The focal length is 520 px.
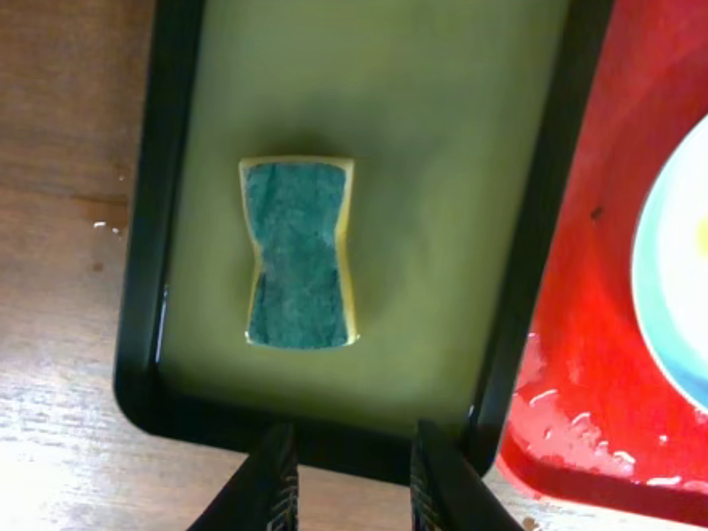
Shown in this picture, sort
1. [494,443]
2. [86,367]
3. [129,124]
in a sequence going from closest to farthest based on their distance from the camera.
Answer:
1. [494,443]
2. [129,124]
3. [86,367]

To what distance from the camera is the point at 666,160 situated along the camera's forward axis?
0.26m

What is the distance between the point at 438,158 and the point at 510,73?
2.08 inches

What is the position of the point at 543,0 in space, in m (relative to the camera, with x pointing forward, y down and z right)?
(0.243, -0.125, 0.089)

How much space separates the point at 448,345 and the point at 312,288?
0.08 metres

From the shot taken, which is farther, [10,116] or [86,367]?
[86,367]

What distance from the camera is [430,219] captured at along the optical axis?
0.868 ft

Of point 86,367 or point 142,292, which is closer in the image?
point 142,292

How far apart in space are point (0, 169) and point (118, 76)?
82mm

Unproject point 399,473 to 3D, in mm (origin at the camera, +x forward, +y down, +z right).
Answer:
(256, 102, 23)

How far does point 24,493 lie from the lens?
309mm

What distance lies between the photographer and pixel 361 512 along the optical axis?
29.9cm

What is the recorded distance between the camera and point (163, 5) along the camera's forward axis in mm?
227

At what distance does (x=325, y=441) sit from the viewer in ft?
0.90

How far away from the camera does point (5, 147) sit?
0.896 ft

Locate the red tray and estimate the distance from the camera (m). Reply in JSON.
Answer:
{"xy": [599, 374], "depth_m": 0.275}

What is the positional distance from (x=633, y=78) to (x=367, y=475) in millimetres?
231

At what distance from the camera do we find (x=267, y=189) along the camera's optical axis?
0.24m
